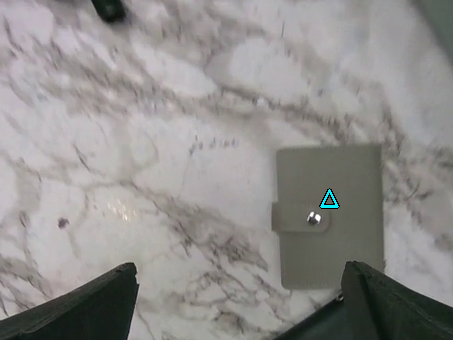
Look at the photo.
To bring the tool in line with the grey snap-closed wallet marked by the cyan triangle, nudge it right.
